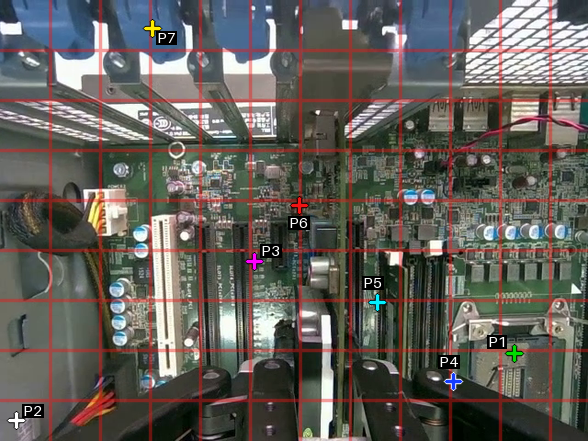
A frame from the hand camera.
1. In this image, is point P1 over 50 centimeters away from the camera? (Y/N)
N
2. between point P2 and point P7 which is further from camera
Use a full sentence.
Of point P2 and point P7, the one sitting further away is point P2.
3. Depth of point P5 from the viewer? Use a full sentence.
The camera is separated from point P5 by 20.5 centimeters.
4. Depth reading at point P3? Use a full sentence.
In this image, the depth of point P3 is roughly 20.1 centimeters.
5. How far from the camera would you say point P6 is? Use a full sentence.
From where the picture was taken, point P6 is about 19.9 centimeters away.
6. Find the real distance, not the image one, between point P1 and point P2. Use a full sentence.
As the crow flies, point P1 to point P2 is 24.8 centimeters.
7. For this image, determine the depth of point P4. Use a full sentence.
Point P4 appears at a camera distance of 9.8 centimeters.
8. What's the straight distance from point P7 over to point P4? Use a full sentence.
The 3D distance between point P7 and point P4 comes to 11.4 centimeters.
